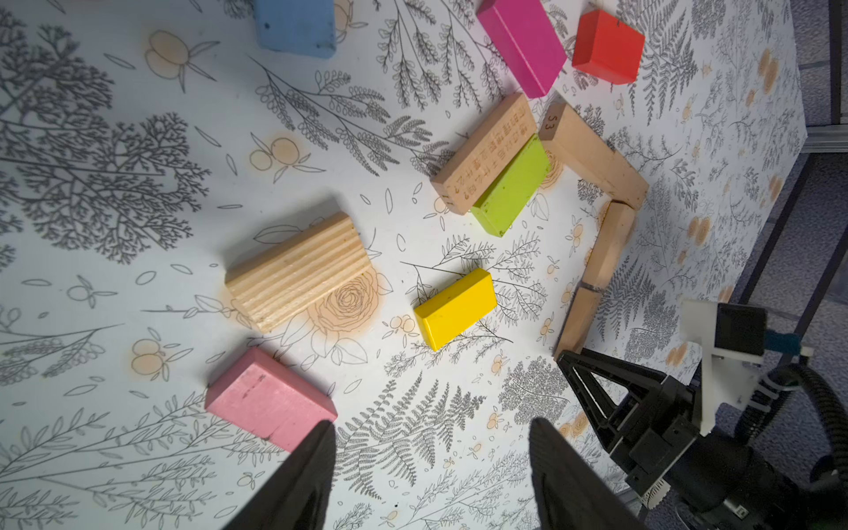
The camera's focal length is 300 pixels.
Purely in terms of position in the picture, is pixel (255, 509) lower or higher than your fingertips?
Lower

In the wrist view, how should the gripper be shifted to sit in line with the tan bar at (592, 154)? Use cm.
12.4 centimeters to the right and 5.5 centimeters up

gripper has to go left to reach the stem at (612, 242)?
No

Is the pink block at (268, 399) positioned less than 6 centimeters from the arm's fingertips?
No

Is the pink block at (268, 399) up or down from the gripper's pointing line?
Down

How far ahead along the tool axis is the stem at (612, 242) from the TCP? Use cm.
19.1 centimeters

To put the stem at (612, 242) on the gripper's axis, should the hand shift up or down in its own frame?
Down

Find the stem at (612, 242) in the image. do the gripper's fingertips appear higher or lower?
Lower

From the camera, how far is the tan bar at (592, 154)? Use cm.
22.6 centimeters

